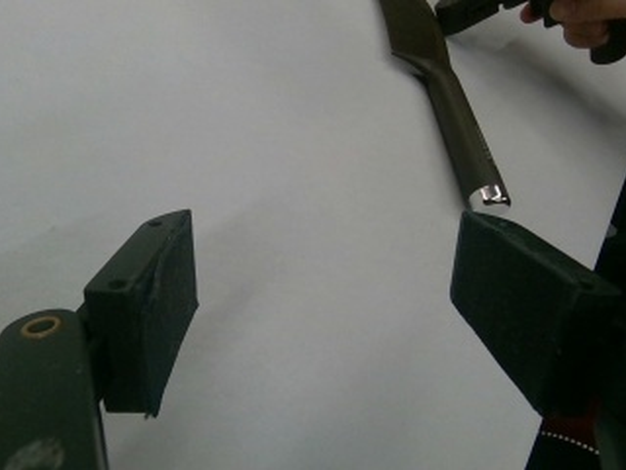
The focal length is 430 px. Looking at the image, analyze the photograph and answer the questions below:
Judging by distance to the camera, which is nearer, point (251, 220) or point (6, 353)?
point (6, 353)

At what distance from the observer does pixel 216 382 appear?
0.454ft

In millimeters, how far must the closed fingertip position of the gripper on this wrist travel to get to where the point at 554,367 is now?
57

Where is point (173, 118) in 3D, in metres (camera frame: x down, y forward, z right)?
(-0.051, 0.181, -0.061)

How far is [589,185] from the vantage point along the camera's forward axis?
0.316 meters

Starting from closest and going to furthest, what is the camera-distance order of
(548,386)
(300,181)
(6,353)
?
1. (6,353)
2. (548,386)
3. (300,181)

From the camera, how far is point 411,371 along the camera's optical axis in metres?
0.176

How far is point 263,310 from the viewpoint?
15.8cm

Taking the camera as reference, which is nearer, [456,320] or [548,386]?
[548,386]

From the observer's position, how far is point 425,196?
0.231 meters

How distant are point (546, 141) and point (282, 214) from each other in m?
0.235

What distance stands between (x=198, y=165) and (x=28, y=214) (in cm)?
6.6

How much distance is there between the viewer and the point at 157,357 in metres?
0.076

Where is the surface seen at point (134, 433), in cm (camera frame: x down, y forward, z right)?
(5.8, 12.1, -5.3)

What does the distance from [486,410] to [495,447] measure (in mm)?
14

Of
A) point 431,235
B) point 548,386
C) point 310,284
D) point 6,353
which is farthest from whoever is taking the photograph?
point 431,235

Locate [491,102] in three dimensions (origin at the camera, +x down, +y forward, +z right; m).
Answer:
(-0.095, 0.312, 0.127)

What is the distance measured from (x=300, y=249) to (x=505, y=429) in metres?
0.115

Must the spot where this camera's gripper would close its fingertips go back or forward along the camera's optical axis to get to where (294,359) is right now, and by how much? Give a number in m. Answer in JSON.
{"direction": "forward", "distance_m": 0.043}

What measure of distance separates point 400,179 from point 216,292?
122mm

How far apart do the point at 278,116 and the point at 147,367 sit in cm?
16.2

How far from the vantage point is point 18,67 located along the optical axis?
0.519 ft

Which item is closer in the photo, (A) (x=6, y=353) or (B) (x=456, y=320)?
(A) (x=6, y=353)

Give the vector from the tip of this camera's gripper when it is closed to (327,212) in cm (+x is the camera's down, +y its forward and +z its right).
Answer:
(-1.2, 8.3, 0.5)

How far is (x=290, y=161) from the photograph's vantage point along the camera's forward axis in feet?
0.655

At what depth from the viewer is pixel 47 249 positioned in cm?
13.3

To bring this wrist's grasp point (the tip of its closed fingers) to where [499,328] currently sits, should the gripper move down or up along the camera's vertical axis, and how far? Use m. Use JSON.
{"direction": "down", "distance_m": 0.018}
